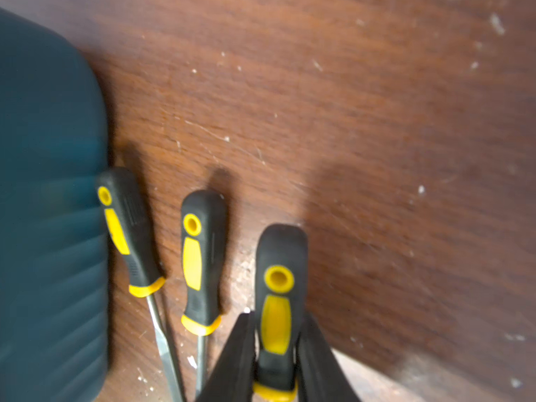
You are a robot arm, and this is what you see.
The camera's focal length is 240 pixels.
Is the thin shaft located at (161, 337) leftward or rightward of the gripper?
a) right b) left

b)

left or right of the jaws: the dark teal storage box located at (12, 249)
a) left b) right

a)

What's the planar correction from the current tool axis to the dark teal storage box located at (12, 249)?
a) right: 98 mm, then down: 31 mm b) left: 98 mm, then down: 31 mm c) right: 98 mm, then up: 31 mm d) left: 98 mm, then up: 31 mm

d)

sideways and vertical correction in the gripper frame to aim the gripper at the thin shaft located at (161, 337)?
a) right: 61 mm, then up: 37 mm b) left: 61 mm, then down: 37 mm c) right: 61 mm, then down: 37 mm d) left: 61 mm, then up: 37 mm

b)

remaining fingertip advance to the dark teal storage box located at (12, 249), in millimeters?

7 mm

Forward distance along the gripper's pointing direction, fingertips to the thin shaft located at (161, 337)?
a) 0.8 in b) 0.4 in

a)

